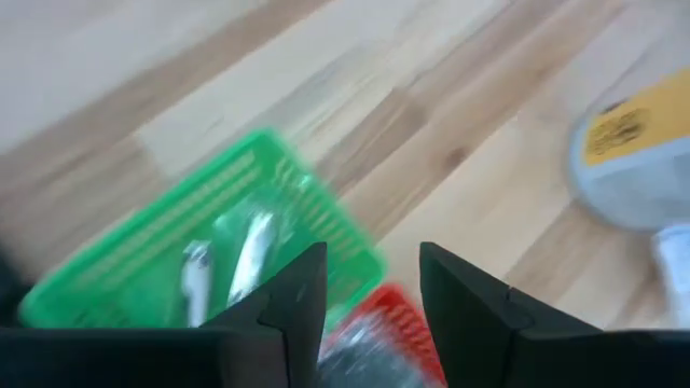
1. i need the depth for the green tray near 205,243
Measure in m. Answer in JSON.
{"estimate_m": 0.230}
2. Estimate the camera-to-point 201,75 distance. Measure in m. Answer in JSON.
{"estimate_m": 0.262}
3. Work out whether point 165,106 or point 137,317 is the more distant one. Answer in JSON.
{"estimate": "point 165,106"}
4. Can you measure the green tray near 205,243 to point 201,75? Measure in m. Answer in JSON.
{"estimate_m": 0.127}
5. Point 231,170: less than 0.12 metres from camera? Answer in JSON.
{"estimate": false}
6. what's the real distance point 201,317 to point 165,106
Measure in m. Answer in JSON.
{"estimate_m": 0.152}
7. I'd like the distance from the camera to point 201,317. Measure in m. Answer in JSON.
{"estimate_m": 0.222}
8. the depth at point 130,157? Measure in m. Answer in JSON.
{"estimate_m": 0.243}
